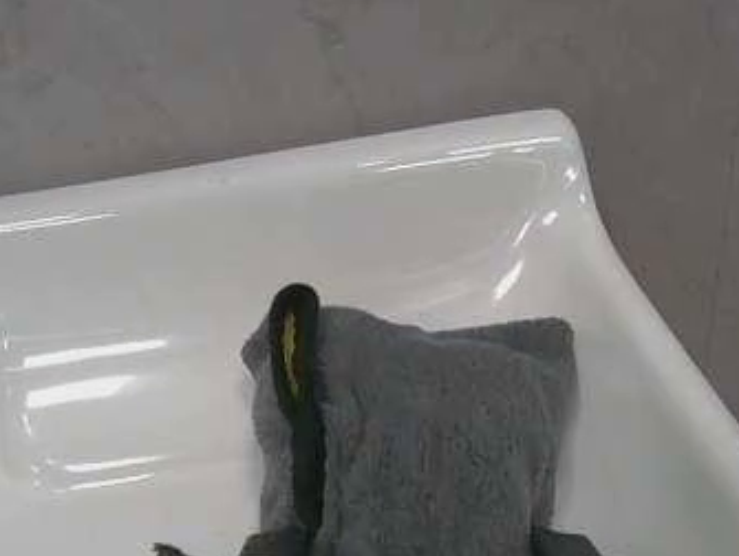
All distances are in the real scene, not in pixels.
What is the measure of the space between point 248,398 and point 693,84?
0.677ft

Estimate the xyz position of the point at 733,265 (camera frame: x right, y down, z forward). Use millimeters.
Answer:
(162, -5, 382)

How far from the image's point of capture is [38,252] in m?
0.296

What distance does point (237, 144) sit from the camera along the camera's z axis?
12.43 inches

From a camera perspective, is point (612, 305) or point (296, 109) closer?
point (612, 305)

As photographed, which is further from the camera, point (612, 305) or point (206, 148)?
point (206, 148)

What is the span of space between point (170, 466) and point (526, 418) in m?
0.120

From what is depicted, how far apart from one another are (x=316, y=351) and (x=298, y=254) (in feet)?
0.198

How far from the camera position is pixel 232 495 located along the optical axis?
0.265 meters

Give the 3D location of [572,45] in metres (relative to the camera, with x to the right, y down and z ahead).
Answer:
(0.073, -0.084, 0.318)

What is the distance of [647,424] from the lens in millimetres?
228

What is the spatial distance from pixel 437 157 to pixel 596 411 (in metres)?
0.109

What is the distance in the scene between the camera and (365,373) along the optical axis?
0.239 meters

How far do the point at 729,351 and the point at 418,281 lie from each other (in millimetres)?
191

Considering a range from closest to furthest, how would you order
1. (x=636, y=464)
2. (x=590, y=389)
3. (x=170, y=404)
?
1. (x=636, y=464)
2. (x=590, y=389)
3. (x=170, y=404)

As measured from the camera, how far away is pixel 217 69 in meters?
0.301

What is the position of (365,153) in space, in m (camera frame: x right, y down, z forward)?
(-0.002, -0.043, 0.309)

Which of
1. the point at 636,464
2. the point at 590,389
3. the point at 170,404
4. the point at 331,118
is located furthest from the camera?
the point at 331,118

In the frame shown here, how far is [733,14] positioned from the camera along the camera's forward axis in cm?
32.2

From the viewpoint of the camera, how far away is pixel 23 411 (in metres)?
0.295

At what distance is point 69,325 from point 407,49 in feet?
0.499

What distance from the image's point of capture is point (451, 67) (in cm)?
31.5

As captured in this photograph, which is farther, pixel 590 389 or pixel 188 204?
pixel 188 204
